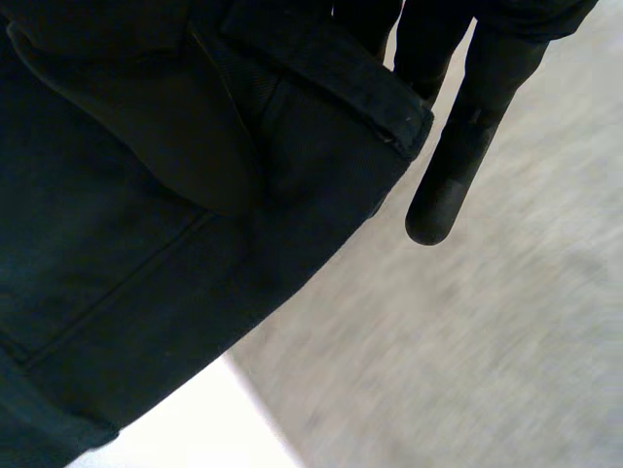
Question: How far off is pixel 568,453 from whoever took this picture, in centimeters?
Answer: That's 53.2 centimeters.

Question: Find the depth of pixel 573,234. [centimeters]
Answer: I'd estimate 57.2 centimeters.

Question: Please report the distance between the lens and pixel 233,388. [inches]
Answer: 27.2 inches, roughly.

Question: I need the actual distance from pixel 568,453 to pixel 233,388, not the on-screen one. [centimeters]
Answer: Around 52.5 centimeters, point to point.

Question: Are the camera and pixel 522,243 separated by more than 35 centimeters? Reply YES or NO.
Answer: YES

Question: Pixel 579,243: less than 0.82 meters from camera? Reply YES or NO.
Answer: YES

